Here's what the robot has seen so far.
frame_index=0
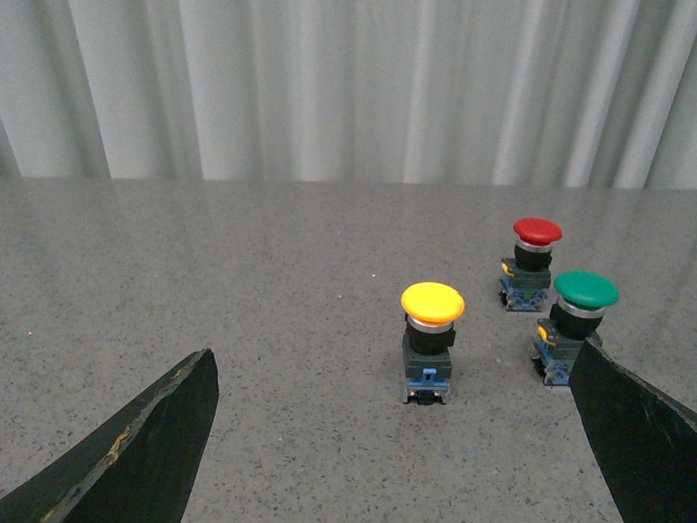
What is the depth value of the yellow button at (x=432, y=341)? 0.265 m.
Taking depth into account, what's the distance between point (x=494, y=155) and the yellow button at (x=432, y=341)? 0.488 m.
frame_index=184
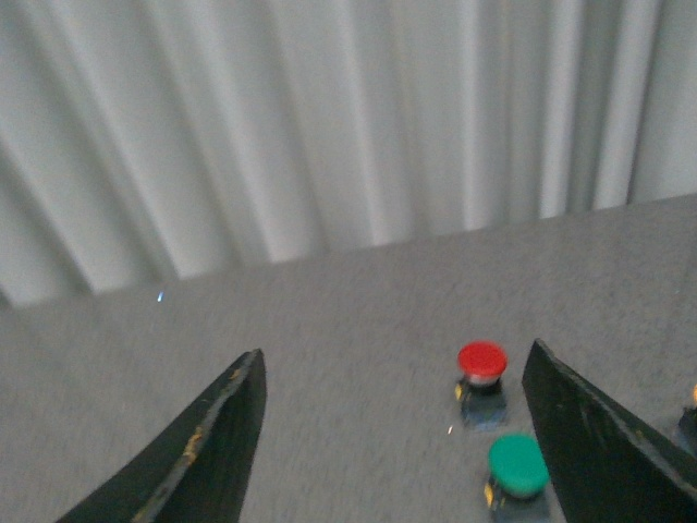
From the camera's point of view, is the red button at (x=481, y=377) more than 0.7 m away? No.
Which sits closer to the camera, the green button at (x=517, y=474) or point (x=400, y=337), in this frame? The green button at (x=517, y=474).
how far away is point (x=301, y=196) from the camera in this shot 0.632 m.
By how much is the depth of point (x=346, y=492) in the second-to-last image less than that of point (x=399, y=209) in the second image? 0.402 m.
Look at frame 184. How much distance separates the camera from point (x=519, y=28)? 0.521 m.
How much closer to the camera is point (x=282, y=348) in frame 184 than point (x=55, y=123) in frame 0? 0.142 m.
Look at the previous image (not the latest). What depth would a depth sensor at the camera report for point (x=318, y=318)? 0.368 m.
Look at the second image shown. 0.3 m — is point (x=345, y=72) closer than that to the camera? No.
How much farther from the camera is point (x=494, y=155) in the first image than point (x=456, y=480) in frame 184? 0.327 m.
